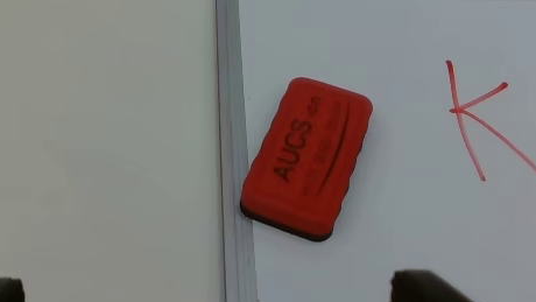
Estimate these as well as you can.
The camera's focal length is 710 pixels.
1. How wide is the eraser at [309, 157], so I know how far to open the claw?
5.6 centimetres.
